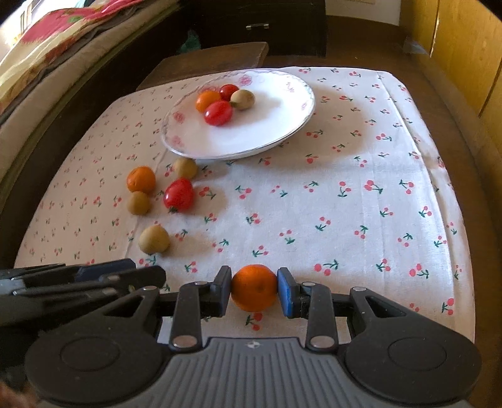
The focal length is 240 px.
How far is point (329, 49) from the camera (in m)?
0.837
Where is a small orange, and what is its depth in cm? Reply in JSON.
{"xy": [206, 98], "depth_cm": 27.2}
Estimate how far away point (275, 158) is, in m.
0.239
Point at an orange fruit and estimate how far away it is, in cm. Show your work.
Location: (255, 284)
Edge pixels: (254, 264), (254, 312)
Span in pixels = 312 - 264 = 48 px
Actual span: about 2.8 cm
Distance from the camera = focal length * actual span / span in pixels = 240 * 2.8 / 48 = 14.0 cm
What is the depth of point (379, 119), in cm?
24.4
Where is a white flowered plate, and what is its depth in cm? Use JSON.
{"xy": [285, 104], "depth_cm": 27.2}
